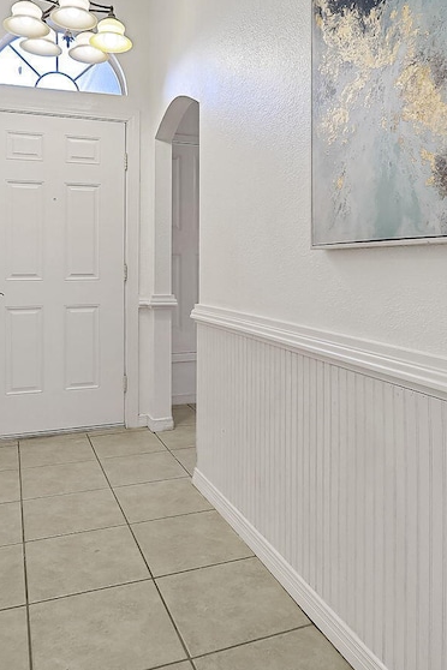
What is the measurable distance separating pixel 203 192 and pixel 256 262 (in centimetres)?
74

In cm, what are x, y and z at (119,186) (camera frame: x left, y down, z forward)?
(68, -98, 382)

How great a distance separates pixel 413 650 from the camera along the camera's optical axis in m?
1.46

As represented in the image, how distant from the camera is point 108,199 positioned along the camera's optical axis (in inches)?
150

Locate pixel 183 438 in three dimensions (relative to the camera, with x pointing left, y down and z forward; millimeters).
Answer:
(249, 631, 3768)

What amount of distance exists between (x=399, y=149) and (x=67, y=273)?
2.78 metres

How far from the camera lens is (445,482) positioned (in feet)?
4.32

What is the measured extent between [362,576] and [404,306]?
0.75 m

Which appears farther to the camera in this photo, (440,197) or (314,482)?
(314,482)

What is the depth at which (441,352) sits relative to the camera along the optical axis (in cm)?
132

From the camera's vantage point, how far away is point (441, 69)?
4.01ft

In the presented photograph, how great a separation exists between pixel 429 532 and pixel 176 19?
2966 mm

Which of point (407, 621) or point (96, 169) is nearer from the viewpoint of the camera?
point (407, 621)

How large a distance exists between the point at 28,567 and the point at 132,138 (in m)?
2.65

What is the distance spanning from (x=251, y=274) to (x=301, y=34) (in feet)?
2.96

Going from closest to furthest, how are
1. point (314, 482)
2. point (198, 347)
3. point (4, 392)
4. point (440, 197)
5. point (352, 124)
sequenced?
point (440, 197) < point (352, 124) < point (314, 482) < point (198, 347) < point (4, 392)

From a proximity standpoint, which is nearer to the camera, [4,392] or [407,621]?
[407,621]

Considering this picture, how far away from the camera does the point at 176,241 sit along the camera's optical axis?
4.48 m

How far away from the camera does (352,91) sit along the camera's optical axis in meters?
1.56

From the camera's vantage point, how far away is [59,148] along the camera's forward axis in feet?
12.0

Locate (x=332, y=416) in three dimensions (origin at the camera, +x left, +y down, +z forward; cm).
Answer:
(-32, 23, 175)

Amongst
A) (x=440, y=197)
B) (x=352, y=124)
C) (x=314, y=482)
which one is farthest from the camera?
(x=314, y=482)

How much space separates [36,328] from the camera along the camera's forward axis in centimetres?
375
